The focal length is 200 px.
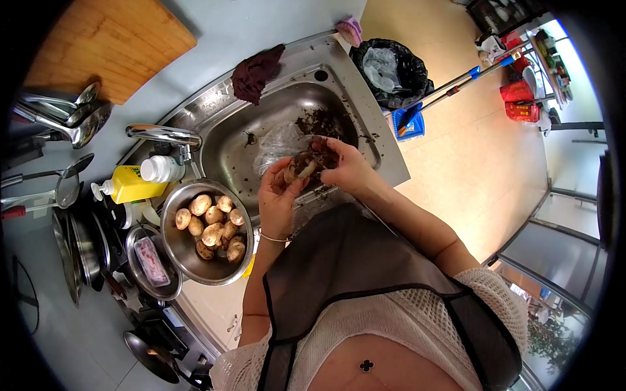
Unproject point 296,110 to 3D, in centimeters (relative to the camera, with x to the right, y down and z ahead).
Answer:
(-3.6, -31.5, 64.8)

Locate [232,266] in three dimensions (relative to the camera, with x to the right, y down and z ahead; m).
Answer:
(-0.209, 0.186, 0.516)

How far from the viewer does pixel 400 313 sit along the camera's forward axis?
0.159m

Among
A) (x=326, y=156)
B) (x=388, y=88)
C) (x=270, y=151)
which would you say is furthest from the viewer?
(x=388, y=88)

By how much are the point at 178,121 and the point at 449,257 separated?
2.442 feet

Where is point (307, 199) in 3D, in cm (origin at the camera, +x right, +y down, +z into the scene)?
(0.1, -0.3, 54.1)

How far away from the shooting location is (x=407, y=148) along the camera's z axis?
1.223 metres

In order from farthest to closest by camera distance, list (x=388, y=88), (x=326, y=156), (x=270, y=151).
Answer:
(x=388, y=88) > (x=270, y=151) > (x=326, y=156)

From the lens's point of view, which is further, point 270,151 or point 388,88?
point 388,88

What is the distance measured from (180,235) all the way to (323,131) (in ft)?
1.856

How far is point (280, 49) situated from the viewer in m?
0.424

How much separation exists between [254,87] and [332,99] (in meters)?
0.272

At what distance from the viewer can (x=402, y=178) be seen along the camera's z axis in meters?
0.518

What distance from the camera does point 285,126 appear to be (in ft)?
1.987

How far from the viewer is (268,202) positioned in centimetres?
30.7

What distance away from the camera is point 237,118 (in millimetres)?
632

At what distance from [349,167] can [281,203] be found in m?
0.116

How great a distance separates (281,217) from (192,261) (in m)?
0.377

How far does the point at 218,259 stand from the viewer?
0.521 m

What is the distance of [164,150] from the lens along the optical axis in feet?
1.563

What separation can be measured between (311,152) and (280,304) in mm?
223
